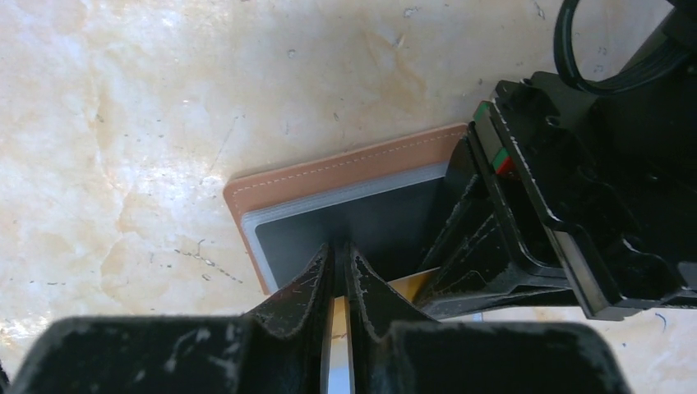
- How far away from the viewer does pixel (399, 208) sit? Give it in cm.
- 15.4 cm
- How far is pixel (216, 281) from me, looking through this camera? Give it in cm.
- 16.1 cm
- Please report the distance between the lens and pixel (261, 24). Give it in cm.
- 12.4 cm
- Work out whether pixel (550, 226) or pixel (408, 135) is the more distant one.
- Pixel (408, 135)
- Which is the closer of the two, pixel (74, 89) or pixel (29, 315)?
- Pixel (74, 89)
